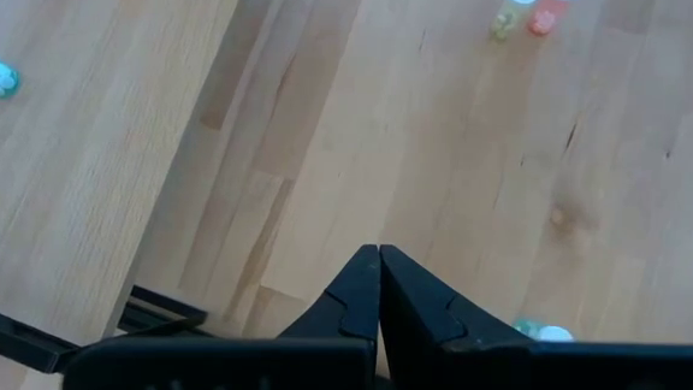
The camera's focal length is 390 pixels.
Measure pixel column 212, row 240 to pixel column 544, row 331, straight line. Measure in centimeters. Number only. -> 31.3
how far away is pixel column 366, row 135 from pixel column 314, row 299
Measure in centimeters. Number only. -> 16.5
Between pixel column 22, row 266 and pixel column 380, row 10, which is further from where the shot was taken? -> pixel column 380, row 10
